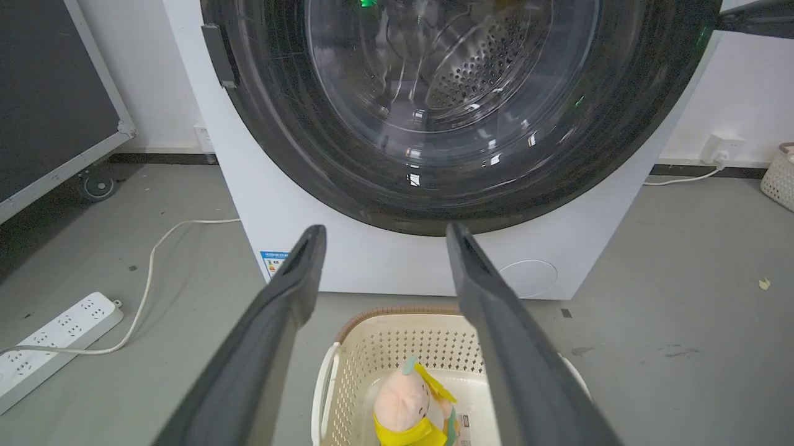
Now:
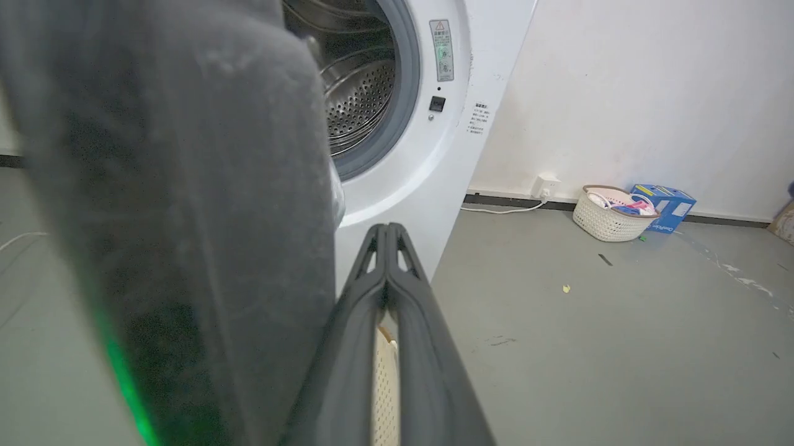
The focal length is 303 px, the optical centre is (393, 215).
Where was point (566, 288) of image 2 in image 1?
[763, 284]
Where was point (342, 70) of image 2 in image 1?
[462, 28]
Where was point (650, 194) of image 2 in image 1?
out of view
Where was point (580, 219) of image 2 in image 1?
[774, 189]
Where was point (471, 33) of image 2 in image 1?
out of view
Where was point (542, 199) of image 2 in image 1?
[717, 165]
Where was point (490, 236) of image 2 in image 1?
[648, 215]
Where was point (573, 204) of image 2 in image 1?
[762, 170]
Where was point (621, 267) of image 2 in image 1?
out of view
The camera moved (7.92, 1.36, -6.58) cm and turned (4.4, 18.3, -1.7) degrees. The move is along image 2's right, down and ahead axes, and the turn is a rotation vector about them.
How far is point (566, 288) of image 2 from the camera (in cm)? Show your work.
Match in image 1: (763, 284)
Lens distortion: too large to triangulate
Depth ≈ 92.8 cm
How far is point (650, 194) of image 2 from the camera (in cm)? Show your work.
Match in image 1: out of view, so can't triangulate
Depth ≈ 129.5 cm
